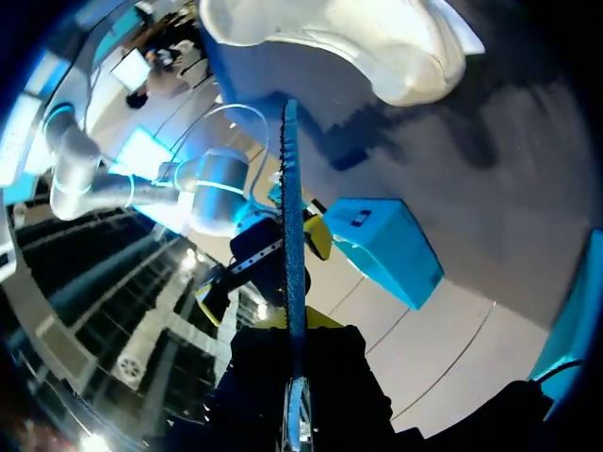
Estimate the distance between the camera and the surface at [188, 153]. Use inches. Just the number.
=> 68.5
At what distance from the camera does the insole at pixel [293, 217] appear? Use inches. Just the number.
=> 2.9
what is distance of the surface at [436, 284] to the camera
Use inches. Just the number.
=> 18.5
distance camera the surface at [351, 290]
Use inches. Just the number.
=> 95.2
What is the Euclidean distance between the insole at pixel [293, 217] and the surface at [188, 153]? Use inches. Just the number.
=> 85.8
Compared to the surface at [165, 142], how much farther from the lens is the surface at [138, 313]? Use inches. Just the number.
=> 57.9
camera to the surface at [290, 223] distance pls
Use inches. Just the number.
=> 3.0
